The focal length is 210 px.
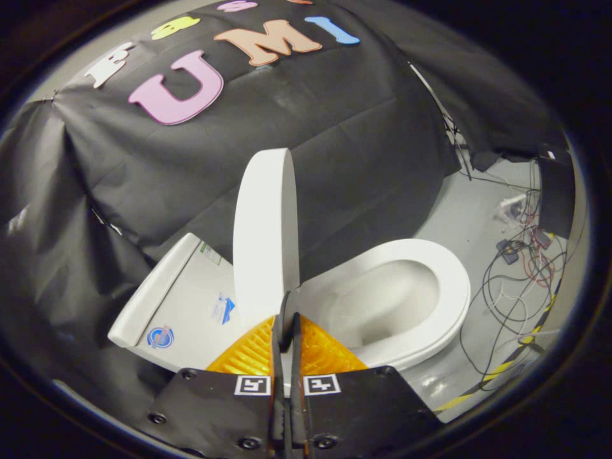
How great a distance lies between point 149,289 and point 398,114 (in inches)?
39.42

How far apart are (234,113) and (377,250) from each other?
2.032ft

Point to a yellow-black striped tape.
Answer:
[503,367]

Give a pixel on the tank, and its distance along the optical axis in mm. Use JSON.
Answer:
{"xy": [176, 299], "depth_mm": 284}

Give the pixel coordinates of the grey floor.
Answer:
(470, 217)

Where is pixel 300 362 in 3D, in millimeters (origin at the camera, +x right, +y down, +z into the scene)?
(-1, 72, 80)

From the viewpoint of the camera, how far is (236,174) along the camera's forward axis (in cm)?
61.4

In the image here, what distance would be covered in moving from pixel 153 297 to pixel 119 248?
39.5cm

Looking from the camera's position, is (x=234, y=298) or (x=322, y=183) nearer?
(x=234, y=298)

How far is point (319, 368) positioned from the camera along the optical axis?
7.6cm

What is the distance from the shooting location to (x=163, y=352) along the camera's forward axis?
0.19 meters

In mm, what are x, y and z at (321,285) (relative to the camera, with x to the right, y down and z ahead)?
(38, 151, 473)

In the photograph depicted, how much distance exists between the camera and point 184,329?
25.5 cm

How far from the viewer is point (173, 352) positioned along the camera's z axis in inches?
8.16

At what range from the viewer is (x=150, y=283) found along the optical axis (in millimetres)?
261

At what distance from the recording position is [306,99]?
58.0 centimetres

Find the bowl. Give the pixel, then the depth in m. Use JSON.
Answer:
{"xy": [380, 306], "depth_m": 0.456}

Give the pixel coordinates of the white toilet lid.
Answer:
[264, 229]

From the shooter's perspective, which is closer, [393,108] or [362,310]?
[362,310]

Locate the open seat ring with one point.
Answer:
(438, 280)

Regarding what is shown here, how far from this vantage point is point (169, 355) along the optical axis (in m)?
0.20

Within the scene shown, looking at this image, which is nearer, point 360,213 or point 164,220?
point 164,220

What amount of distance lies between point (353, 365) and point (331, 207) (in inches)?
26.55
